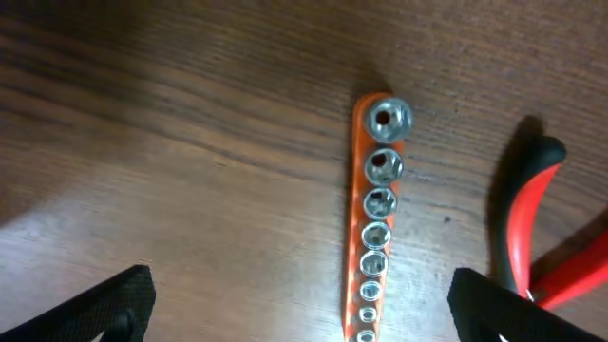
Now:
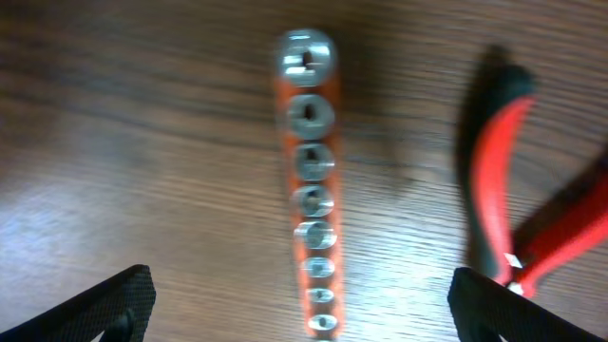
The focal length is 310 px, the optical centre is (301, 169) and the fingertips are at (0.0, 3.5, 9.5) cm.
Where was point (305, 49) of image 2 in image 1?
[386, 111]
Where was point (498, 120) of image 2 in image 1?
[533, 180]
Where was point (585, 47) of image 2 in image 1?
[604, 126]
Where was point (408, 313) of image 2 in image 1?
[432, 332]
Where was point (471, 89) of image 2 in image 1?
[507, 149]
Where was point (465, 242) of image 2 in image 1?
[487, 274]
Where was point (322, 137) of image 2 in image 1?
[389, 182]
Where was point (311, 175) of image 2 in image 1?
[376, 213]
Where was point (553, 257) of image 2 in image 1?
[562, 293]
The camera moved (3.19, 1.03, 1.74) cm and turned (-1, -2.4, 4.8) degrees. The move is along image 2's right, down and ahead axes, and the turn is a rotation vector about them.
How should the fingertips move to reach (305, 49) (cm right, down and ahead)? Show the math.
Match in image 1: (386, 111)
Lens distortion: small
With the camera's turn undone = (386, 111) rotated by (1, 2.4, -4.8) degrees = (395, 97)
Disparity in x = 395 - 305 = 90 px
Pixels from centre = 395 - 301 = 94 px
Depth = (focal length × move right - pixels from centre × move ahead) / disparity = (310 × 3.19 - 94 × 1.74) / 90 = (988.9 - 163.56) / 90 = 825.34 / 90 = 9.2 cm
Right of the camera = (x - centre x) × depth / focal length = (305 - 301) × 9.2 / 310 = 0.1 cm
Down from the camera = (y - centre y) × depth / focal length = (49 - 169) × 9.2 / 310 = -3.6 cm
Offset = (right, down, depth) - fingertips = (0.1, -3.6, 9.2) - (0.0, 3.5, 9.5) = (0.1, -7.1, -0.3) cm
If I closed now, would that point be between the fingertips? no
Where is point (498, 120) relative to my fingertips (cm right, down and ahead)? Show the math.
Match in image 1: (533, 180)
Lens distortion: small
With the camera's turn undone = (533, 180) rotated by (1, 2.4, -4.8) degrees = (554, 154)
Disparity in x = 554 - 498 = 56 px
Pixels from centre = 554 - 301 = 253 px
Depth = (focal length × move right - pixels from centre × move ahead) / disparity = (310 × 3.19 - 253 × 1.74) / 56 = (988.9 - 440.22) / 56 = 548.68 / 56 = 9.8 cm
Right of the camera = (x - centre x) × depth / focal length = (498 - 301) × 9.8 / 310 = 6.2 cm
Down from the camera = (y - centre y) × depth / focal length = (120 - 169) × 9.8 / 310 = -1.5 cm
Offset = (right, down, depth) - fingertips = (6.2, -1.5, 9.8) - (0.0, 3.5, 9.5) = (6.2, -5.0, 0.3) cm
If I closed now, would that point be between the fingertips? no
